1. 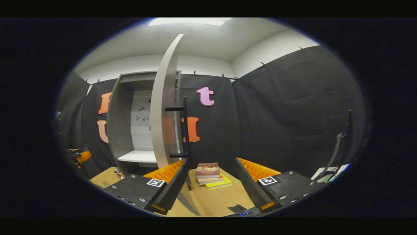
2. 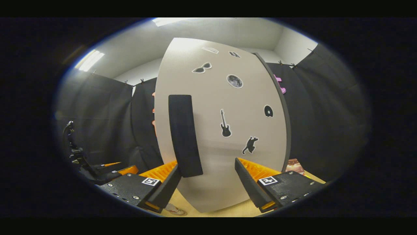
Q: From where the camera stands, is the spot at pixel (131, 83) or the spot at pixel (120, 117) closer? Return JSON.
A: {"value": "spot at pixel (120, 117)"}
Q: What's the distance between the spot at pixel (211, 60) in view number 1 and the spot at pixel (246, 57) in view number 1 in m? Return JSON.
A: {"value_m": 0.85}
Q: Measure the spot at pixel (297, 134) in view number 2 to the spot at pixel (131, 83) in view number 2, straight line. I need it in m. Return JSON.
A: {"value_m": 2.77}
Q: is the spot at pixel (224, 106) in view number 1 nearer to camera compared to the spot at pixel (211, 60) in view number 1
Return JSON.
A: {"value": true}
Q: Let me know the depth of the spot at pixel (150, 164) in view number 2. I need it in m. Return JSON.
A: {"value_m": 0.85}
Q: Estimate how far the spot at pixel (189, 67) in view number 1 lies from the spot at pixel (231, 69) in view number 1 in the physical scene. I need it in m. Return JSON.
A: {"value_m": 1.08}
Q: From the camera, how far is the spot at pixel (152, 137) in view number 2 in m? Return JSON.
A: {"value_m": 0.90}
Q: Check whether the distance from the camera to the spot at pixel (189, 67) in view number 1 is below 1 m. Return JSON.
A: {"value": false}
